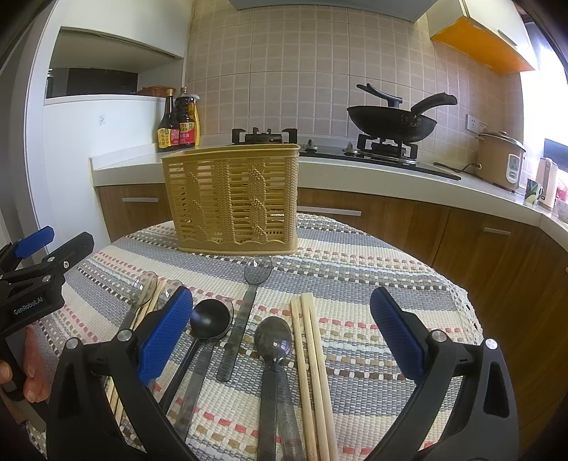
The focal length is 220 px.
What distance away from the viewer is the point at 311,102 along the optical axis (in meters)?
0.851

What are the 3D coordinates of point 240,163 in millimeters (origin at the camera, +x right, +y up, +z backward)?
(-52, 80, -249)

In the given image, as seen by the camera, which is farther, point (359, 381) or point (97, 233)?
point (97, 233)

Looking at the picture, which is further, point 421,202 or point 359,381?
point 421,202

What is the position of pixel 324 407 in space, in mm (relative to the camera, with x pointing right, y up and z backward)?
(31, -132, -121)

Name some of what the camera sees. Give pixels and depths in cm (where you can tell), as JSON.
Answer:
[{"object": "rice cooker", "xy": [501, 160]}, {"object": "dark spoon", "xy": [273, 340], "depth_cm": 17.8}, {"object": "clear spoon", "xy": [257, 271]}, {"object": "black ladle", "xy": [209, 319], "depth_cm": 18.2}]

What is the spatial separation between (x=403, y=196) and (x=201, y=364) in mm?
432

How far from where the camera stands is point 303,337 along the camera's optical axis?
185 mm

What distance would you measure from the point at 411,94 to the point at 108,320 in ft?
4.034

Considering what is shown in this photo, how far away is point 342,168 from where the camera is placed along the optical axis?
38.7 cm

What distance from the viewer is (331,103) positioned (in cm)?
83.8

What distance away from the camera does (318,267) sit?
28.1 cm

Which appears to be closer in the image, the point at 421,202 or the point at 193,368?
the point at 193,368

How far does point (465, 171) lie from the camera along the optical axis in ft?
2.614

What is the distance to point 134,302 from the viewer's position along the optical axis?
20.9cm

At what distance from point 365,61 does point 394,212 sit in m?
0.796

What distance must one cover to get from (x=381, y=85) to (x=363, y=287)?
3.131ft

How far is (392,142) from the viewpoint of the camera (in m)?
0.653
